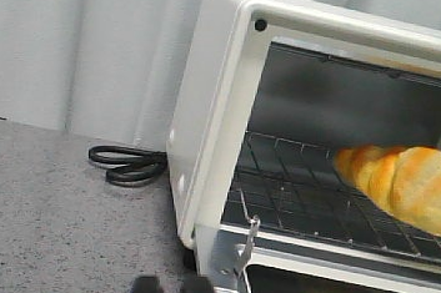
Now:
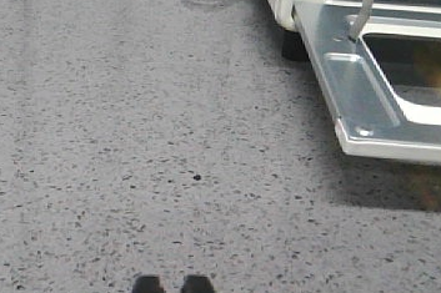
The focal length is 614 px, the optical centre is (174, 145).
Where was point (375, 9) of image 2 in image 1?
[259, 239]
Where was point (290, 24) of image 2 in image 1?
[189, 243]
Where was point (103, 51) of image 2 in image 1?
[23, 246]
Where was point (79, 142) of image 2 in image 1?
out of view
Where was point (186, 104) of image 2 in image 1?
out of view
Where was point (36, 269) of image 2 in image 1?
out of view
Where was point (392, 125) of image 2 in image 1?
out of view
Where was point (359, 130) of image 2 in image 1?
out of view
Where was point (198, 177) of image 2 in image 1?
out of view
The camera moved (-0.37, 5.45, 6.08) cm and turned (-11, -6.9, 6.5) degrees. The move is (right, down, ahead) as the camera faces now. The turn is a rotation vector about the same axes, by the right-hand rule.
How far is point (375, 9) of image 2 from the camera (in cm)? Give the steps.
Same point in image 1: (259, 239)
Lens distortion: small
Corrected for the turn = (259, 239) rotated by (11, 6.9, -6.5) degrees = (339, 107)
Disparity in y = 107 - 9 = 98 px
Pixels from centre = 107 - 145 = -38 px
Depth = (focal length * move down - pixels from centre * move ahead) / disparity = (614 * 5.45 - (-38) * 6.08) / 98 = (3346.3 - (-231.04)) / 98 = 3577.34 / 98 = 36.5 cm
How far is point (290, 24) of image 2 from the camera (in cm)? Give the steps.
Same point in image 1: (189, 243)
Lens distortion: small
Corrected for the turn = (189, 243) rotated by (11, 6.9, -6.5) degrees = (267, 118)
Disparity in y = 118 - 24 = 94 px
Pixels from centre = 118 - 145 = -27 px
Depth = (focal length * move down - pixels from centre * move ahead) / disparity = (614 * 5.45 - (-27) * 6.08) / 94 = (3346.3 - (-164.16)) / 94 = 3510.46 / 94 = 37.3 cm
